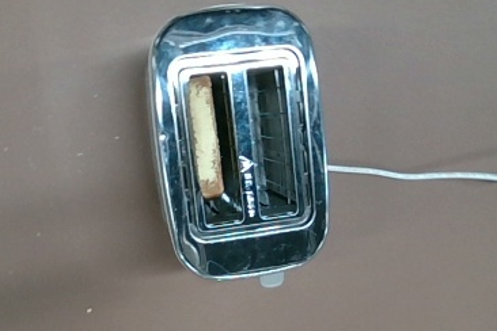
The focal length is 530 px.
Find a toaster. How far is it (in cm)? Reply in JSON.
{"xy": [239, 247], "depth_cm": 47.8}
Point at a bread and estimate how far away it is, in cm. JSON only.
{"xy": [200, 139], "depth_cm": 46.6}
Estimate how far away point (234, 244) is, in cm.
47.7
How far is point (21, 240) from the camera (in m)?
0.626
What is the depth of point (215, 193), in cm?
47.4
